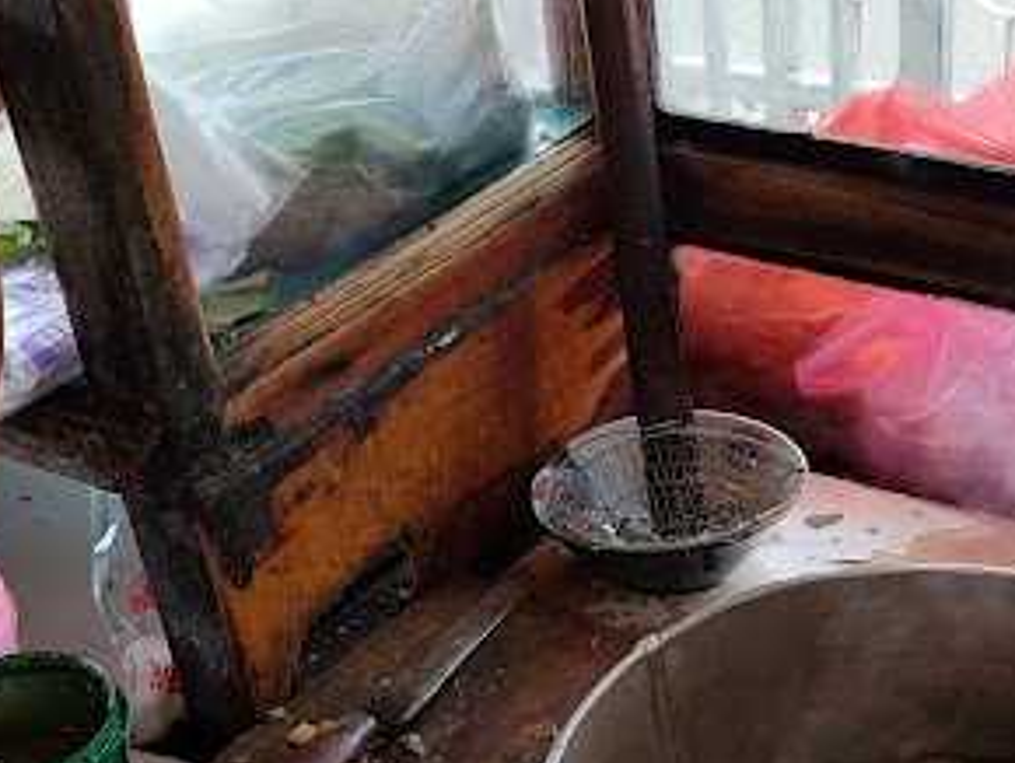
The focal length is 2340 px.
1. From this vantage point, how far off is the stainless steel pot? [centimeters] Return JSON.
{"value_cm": 109.0}
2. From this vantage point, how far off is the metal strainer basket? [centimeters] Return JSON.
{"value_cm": 111.8}
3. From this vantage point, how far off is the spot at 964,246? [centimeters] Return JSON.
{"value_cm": 106.5}
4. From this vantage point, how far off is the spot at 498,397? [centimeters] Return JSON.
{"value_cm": 111.4}
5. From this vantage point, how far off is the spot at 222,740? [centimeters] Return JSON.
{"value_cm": 101.4}
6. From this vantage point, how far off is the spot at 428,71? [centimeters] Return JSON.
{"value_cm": 105.0}
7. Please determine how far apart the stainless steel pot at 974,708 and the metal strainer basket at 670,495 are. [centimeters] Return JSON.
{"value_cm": 17.7}
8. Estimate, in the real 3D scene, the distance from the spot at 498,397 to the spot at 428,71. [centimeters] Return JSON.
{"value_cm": 15.8}
